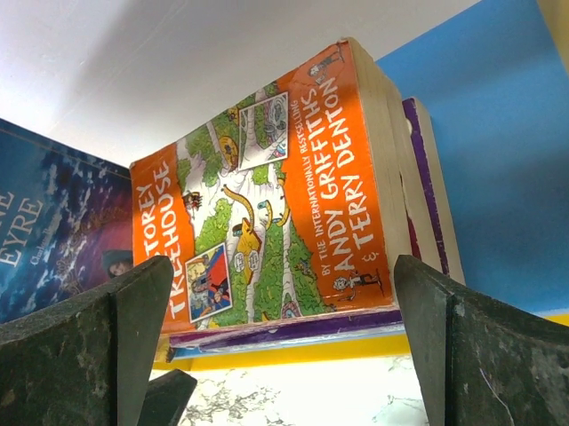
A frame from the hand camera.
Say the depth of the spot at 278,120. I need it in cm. 20.9
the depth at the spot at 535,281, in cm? 17.5
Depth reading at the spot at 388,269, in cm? 15.0
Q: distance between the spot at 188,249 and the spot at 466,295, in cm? 18.3
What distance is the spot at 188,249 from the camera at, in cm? 24.5
